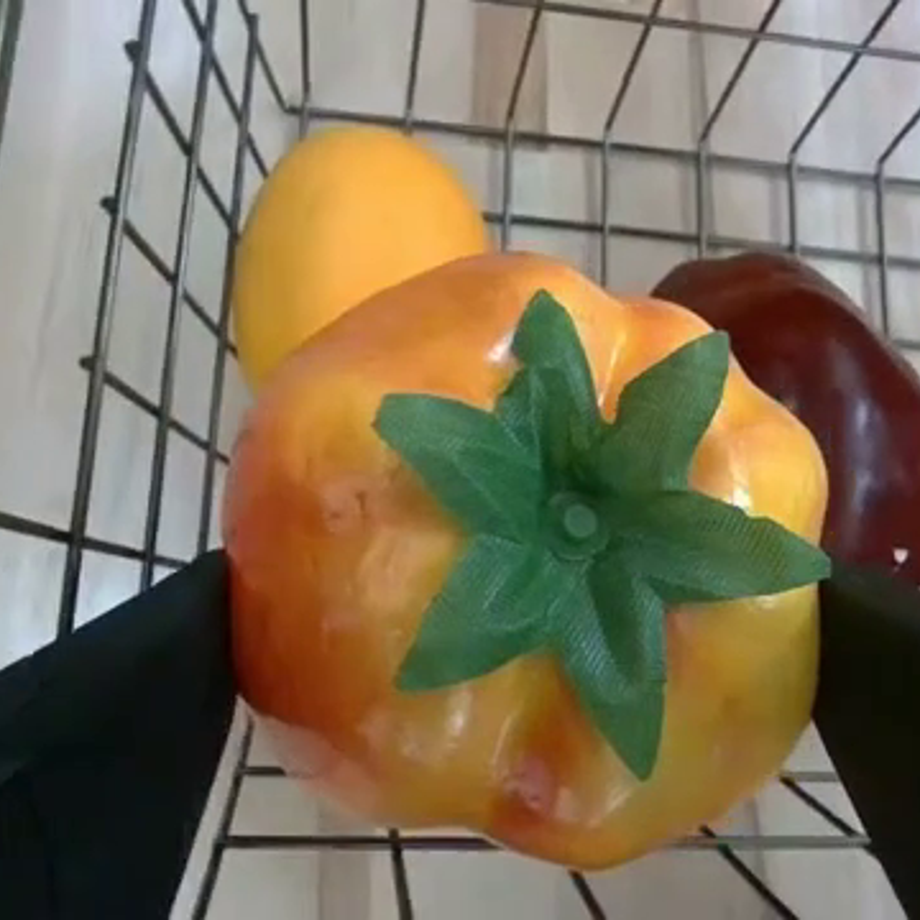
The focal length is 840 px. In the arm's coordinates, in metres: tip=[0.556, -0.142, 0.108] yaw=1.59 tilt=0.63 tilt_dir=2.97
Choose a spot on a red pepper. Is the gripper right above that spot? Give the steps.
Red pepper: pixel (816, 359)
Spot straight below the gripper: (541, 597)
Error right in the image ≈ 0.062 m
Error up in the image ≈ 0.049 m
Image right, in the arm's axes = (cos(yaw), sin(yaw)) = (cos(1.59), sin(1.59)) = (-0.019, 1.000)
Image up, in the arm's axes = (-sin(yaw), cos(yaw)) = (-1.000, -0.019)
Move = error right × image right + error up × image up = 0.062 × (-0.019, 1.000) + 0.049 × (-1.000, -0.019) = (-0.050, 0.061) m
Goal = tip + move = (0.556, -0.142) + (-0.050, 0.061) = (0.506, -0.081) m
Distance to move = √((-0.050)² + 0.061²) = 0.079 m
Lined up (within 0.02 m)? 0.079 ≥ 0.02, so no
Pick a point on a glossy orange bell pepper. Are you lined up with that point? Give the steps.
Glossy orange bell pepper: pixel (527, 494)
Spot straight below the gripper: (541, 597)
Error right in the image ≈ -0.008 m
Error up in the image ≈ 0.008 m
Image right, in the arm's axes = (cos(yaw), sin(yaw)) = (cos(1.59), sin(1.59)) = (-0.019, 1.000)
Image up, in the arm's axes = (-sin(yaw), cos(yaw)) = (-1.000, -0.019)
Move = error right × image right + error up × image up = -0.008 × (-0.019, 1.000) + 0.008 × (-1.000, -0.019) = (-0.008, -0.008) m
Goal = tip + move = (0.556, -0.142) + (-0.008, -0.008) = (0.548, -0.150) m
Distance to move = √((-0.008)² + (-0.008)²) = 0.011 m
Lined up (within 0.02 m)? 0.011 < 0.02, so yes
